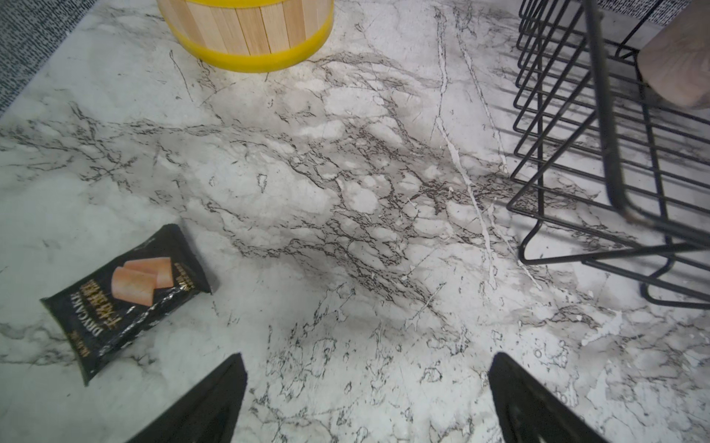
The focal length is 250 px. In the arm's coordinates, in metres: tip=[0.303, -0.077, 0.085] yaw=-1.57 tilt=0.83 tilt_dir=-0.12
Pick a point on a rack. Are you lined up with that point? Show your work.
Rack: at (612, 171)
Spot straight below the gripper: (347, 347)
Gap right in the image ≈ 0.086 m
Gap up in the image ≈ 0.062 m
Image right, in the arm's axes = (cos(yaw), sin(yaw)) = (cos(-1.57), sin(-1.57)) = (0.001, -1.000)
Image up, in the arm's axes = (-sin(yaw), cos(yaw)) = (1.000, 0.001)
Move = gap right × image right + gap up × image up = 0.086 × (0.001, -1.000) + 0.062 × (1.000, 0.001) = (0.062, -0.086) m
New position = tip + move = (0.303, -0.077) + (0.062, -0.086) = (0.365, -0.163) m
Distance to move = √(0.062² + (-0.086)²) = 0.106 m
Lined up (within 0.02 m)? 0.106 ≥ 0.02, so no
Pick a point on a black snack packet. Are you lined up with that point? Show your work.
Black snack packet: at (117, 302)
Spot straight below the gripper: (347, 347)
Gap right in the image ≈ -0.134 m
Gap up in the image ≈ 0.025 m
Image right, in the arm's axes = (cos(yaw), sin(yaw)) = (cos(-1.57), sin(-1.57)) = (0.001, -1.000)
Image up, in the arm's axes = (-sin(yaw), cos(yaw)) = (1.000, 0.001)
Move = gap right × image right + gap up × image up = -0.134 × (0.001, -1.000) + 0.025 × (1.000, 0.001) = (0.025, 0.134) m
New position = tip + move = (0.303, -0.077) + (0.025, 0.134) = (0.328, 0.057) m
Distance to move = √(0.025² + 0.134²) = 0.136 m
Lined up (within 0.02 m)? 0.136 ≥ 0.02, so no
